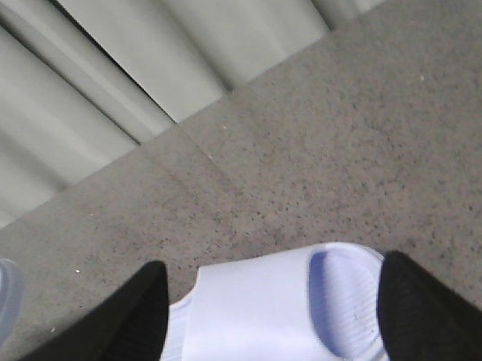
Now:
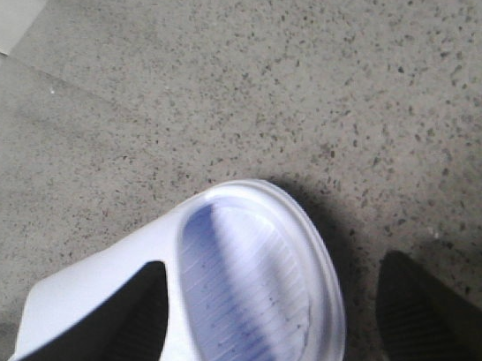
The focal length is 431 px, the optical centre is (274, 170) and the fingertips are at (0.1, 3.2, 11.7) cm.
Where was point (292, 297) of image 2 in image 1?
[371, 315]
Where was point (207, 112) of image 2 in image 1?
[330, 199]
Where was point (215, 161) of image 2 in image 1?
[328, 231]
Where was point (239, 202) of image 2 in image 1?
[349, 254]
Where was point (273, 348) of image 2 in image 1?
[351, 343]
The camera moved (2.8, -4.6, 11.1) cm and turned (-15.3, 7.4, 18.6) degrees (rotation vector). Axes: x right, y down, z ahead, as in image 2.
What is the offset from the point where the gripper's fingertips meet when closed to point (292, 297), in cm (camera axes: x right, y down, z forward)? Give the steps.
Same point in image 1: (371, 315)
Lens distortion: small
Corrected for the turn = (371, 315) rotated by (15.3, -7.4, -18.6) degrees = (332, 168)
Disparity in y = 168 − 297 = -129 px
Pixels from centre = 168 − 170 = -2 px
Depth = (focal length × move down − pixels from centre × move ahead) / disparity = (431 × (-4.6) − (-2) × 11.1) / (-129) = (-1982.6 − (-22.2)) / (-129) = -1960.4 / (-129) = 15.2 cm
Right of the camera = (x − centre x) × depth / focal length = (292 − 274) × 15.2 / 431 = 0.6 cm
Down from the camera = (y − centre y) × depth / focal length = (297 − 170) × 15.2 / 431 = 4.5 cm
From the fingertips = (right, down, depth) − fingertips = (0.6, 4.5, 15.2) − (0.1, 3.2, 11.7) = (0.5, 1.3, 3.5) cm
Is that point where the fingertips would close? no
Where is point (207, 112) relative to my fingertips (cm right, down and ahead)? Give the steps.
Same point in image 1: (330, 199)
Lens distortion: small
Corrected for the turn = (330, 199) rotated by (15.3, -7.4, -18.6) degrees = (263, 74)
Disparity in x = 263 − 207 = 56 px
Pixels from centre = 263 − 274 = -11 px
Depth = (focal length × move right − pixels from centre × move ahead) / disparity = (431 × 2.8 − (-11) × 11.1) / 56 = (1206.8 − (-122.1)) / 56 = 1328.9 / 56 = 23.7 cm
Right of the camera = (x − centre x) × depth / focal length = (207 − 274) × 23.7 / 431 = -3.7 cm
Down from the camera = (y − centre y) × depth / focal length = (112 − 170) × 23.7 / 431 = -3.2 cm
From the fingertips = (right, down, depth) − fingertips = (-3.7, -3.2, 23.7) − (0.1, 3.2, 11.7) = (-3.8, -6.4, 12.0) cm
Is that point where the fingertips would close? no
